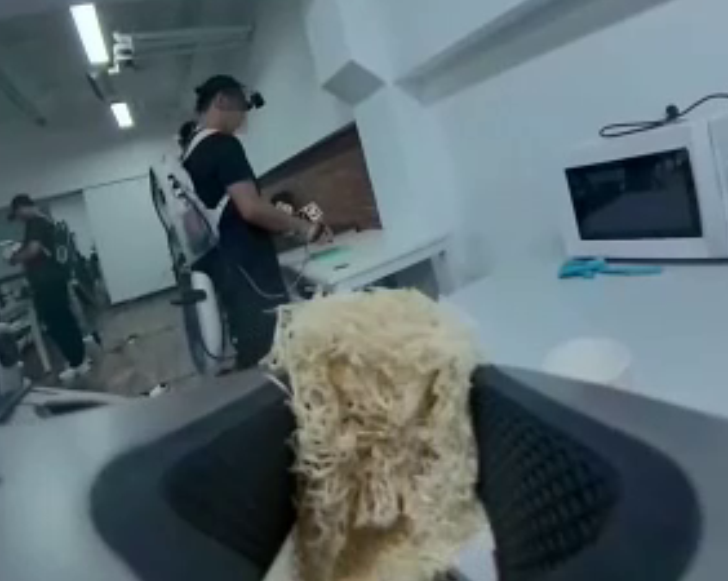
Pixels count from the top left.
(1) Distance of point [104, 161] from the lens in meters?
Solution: 4.51
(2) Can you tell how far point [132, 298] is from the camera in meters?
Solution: 4.89
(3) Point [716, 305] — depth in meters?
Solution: 0.45
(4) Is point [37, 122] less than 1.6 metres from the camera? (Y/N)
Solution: N
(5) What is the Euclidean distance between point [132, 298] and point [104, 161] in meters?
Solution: 1.86
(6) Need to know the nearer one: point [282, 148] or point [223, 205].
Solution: point [223, 205]
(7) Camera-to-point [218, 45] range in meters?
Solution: 3.19
